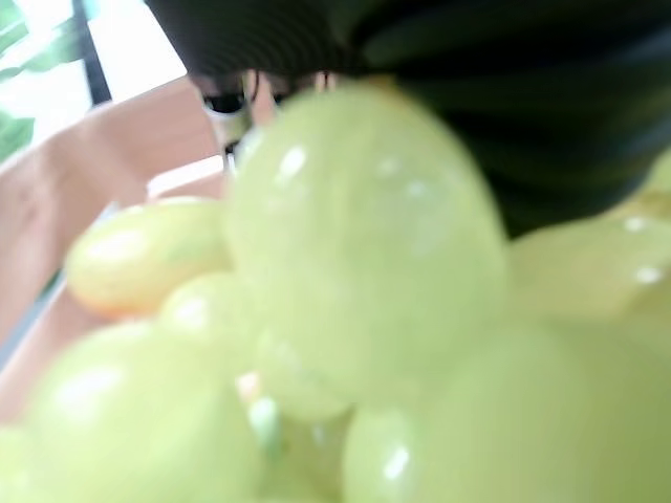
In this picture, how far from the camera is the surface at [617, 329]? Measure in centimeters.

~6.4 centimeters

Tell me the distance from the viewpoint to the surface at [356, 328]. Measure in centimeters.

~6.2 centimeters

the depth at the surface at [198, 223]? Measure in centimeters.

~8.7 centimeters

